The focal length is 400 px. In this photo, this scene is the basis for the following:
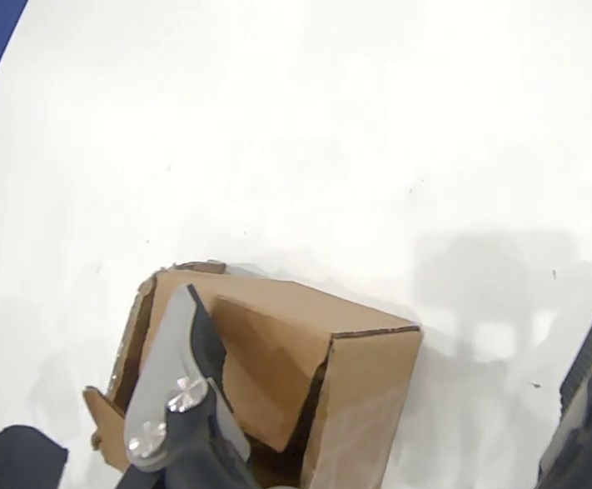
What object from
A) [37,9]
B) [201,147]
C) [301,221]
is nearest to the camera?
[301,221]

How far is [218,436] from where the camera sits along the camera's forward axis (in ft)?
0.265

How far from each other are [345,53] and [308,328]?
0.548 ft

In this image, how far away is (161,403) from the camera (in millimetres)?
86

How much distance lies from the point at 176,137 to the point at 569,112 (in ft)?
0.770

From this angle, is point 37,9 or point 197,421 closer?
point 197,421

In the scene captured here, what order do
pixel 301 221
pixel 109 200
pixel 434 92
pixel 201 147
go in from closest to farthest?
pixel 434 92 < pixel 301 221 < pixel 201 147 < pixel 109 200

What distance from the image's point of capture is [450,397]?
0.164m

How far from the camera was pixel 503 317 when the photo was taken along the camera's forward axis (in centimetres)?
15.8

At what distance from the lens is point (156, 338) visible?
0.102 m

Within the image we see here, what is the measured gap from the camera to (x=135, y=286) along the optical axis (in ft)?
0.935

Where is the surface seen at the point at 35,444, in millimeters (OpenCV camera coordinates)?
(-97, 75, 165)

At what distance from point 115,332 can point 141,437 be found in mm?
223

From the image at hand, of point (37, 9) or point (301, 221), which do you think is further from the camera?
point (37, 9)

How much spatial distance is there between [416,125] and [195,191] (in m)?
0.144

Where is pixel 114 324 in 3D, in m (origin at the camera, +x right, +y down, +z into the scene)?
(-0.116, 0.053, 0.290)

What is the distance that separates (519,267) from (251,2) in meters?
0.239

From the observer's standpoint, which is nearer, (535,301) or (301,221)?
(535,301)

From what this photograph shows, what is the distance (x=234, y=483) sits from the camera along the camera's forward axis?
0.226 feet

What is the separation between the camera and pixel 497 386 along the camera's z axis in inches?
6.07

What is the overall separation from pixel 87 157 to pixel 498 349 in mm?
320

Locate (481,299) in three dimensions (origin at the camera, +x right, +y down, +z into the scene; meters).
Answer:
(0.083, 0.024, 0.164)

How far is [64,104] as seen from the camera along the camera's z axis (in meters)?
0.370
